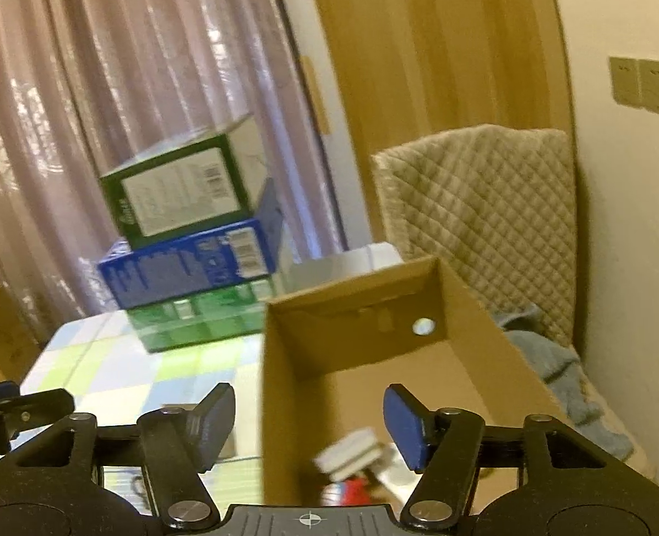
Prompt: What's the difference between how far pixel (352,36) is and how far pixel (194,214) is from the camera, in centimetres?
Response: Around 9.5cm, I think.

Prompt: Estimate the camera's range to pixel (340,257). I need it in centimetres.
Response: Its depth is about 82.0cm.

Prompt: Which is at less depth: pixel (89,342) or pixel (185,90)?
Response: It looks like pixel (89,342) is nearer.

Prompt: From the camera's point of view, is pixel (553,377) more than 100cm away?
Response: Nope.

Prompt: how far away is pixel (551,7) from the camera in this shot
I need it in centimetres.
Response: Estimated at 63.9cm.

